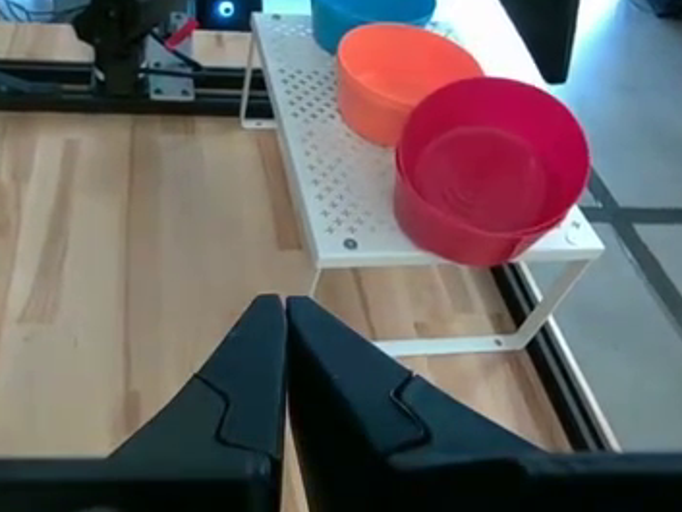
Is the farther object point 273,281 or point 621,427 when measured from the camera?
point 621,427

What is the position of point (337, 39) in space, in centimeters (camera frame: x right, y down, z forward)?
(-0.4, -19.7, 57.2)

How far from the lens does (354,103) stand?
19.67 inches

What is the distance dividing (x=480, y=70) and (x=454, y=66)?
0.074 feet

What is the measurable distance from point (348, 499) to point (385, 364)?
1.7cm

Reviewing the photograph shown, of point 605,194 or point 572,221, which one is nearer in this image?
point 572,221

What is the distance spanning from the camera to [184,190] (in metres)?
0.625

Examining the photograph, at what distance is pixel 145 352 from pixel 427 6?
40.2 centimetres

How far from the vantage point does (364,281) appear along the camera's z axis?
23.70 inches

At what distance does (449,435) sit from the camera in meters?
0.066

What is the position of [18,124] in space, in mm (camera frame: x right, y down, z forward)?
(-348, -142, 631)

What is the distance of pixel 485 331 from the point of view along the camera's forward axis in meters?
0.598

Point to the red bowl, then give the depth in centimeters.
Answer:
(493, 167), 47.5 centimeters

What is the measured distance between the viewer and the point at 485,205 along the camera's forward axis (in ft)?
1.510

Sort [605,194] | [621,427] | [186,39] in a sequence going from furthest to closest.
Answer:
[605,194] → [621,427] → [186,39]

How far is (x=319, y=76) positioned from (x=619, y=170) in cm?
202.5

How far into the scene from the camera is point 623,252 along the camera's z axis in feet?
6.733

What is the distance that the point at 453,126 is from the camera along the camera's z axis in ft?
1.567
